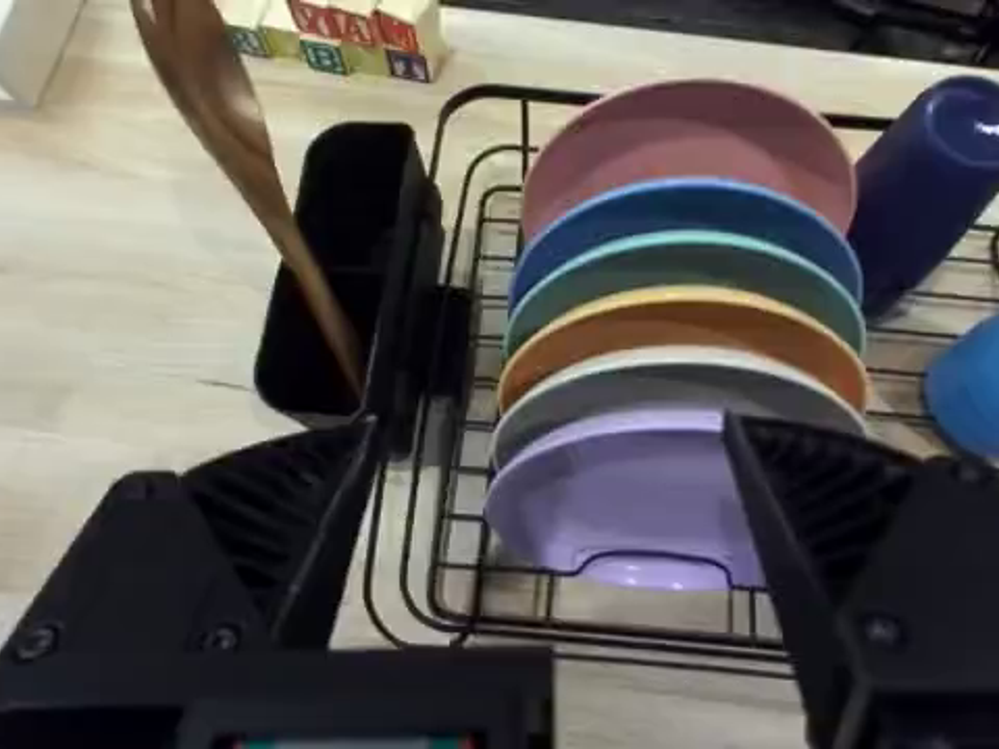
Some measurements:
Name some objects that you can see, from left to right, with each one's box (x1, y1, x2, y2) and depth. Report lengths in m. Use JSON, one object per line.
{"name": "wooden spoon", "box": [131, 0, 362, 397], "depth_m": 0.302}
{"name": "black utensil holder", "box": [254, 123, 443, 456], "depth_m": 0.435}
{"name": "wooden alphabet block", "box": [302, 37, 350, 75], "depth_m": 0.538}
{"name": "wooden alphabet block", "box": [341, 42, 391, 77], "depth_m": 0.538}
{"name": "wooden alphabet block", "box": [377, 10, 418, 52], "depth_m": 0.508}
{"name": "wooden alphabet block", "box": [385, 50, 431, 83], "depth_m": 0.535}
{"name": "purple plate", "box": [485, 410, 764, 591], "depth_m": 0.374}
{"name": "gray plate", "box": [491, 345, 866, 466], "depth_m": 0.296}
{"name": "orange plate", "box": [497, 285, 868, 412], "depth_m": 0.307}
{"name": "green plate", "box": [504, 229, 866, 356], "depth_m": 0.316}
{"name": "blue plate", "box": [510, 177, 862, 308], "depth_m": 0.328}
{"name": "pink plate", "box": [522, 79, 855, 239], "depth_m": 0.378}

